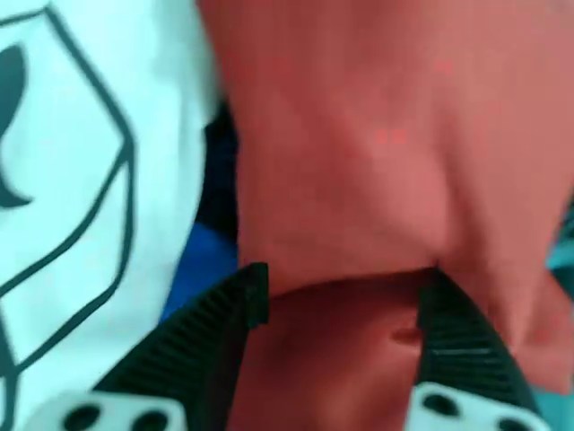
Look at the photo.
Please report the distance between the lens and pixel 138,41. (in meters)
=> 0.105 m
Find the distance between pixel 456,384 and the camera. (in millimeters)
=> 80 mm
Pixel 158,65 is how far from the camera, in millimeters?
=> 106 mm
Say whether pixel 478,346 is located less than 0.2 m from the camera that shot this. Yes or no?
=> Yes
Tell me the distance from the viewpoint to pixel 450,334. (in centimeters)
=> 9.4 cm
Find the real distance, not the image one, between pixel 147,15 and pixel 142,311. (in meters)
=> 0.083 m
